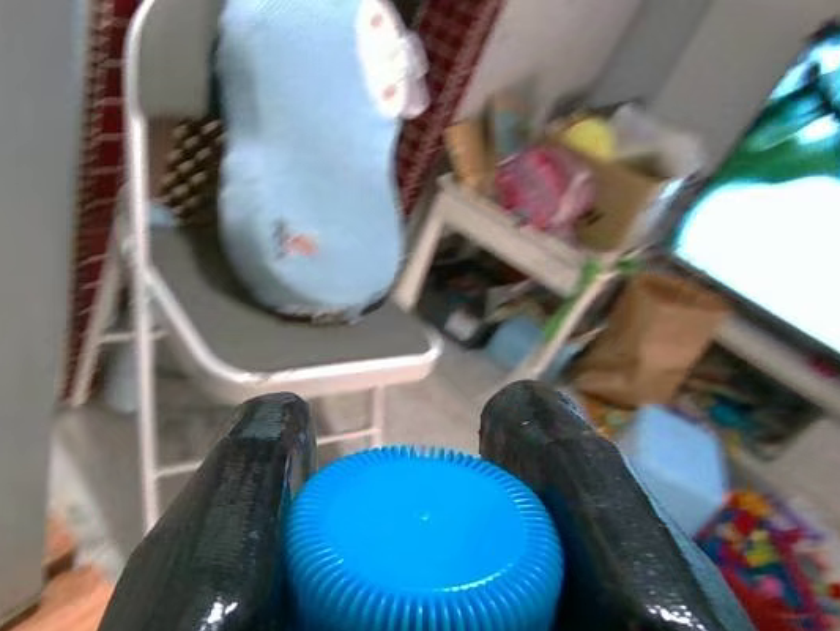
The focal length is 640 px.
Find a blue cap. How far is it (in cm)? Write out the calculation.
Pixel: (424, 582)
Endpoints: (290, 600), (556, 607)
Size in the image = sqrt((556 - 290)^2 + (607 - 600)^2) = 266 px
Actual size ≈ 2.7 cm
Distance = focal length * actual size / size in the image = 640 * 2.7 / 266 = 6.5 cm
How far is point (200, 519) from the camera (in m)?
0.067
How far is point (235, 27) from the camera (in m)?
0.772
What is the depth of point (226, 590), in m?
0.060
